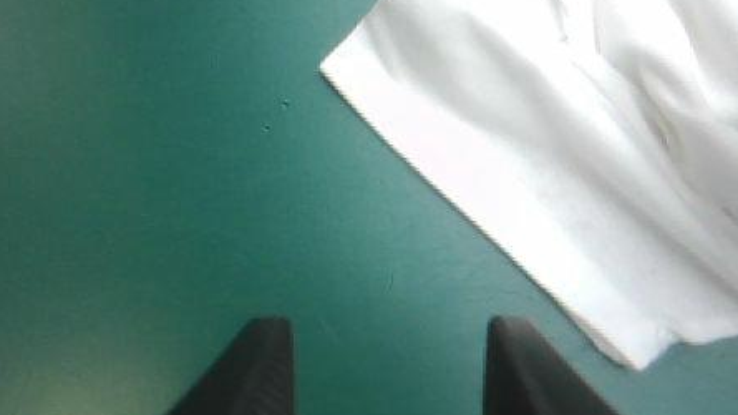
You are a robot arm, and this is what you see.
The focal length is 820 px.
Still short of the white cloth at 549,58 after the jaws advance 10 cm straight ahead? Yes.
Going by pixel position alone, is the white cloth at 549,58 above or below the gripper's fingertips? In the photo, the white cloth at 549,58 is above the gripper's fingertips.
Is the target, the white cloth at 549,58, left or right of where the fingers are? Easy: right.
